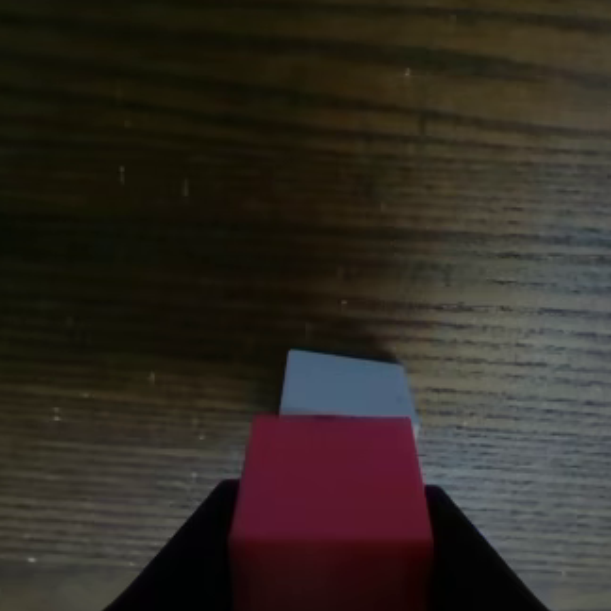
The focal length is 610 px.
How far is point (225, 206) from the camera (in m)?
0.126
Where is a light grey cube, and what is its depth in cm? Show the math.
Pixel: (347, 385)
Opposite edges: (283, 380), (412, 398)
Size in pixels = sqrt((412 - 283)**2 + (398 - 380)**2) = 130 px
Real size ~ 2.6 cm
Distance = focal length * real size / size in pixels = 610 * 2.6 / 130 = 12.2 cm
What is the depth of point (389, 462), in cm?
9.1
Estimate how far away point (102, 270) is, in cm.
13.0
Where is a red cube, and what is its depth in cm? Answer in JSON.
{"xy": [330, 530], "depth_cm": 7.7}
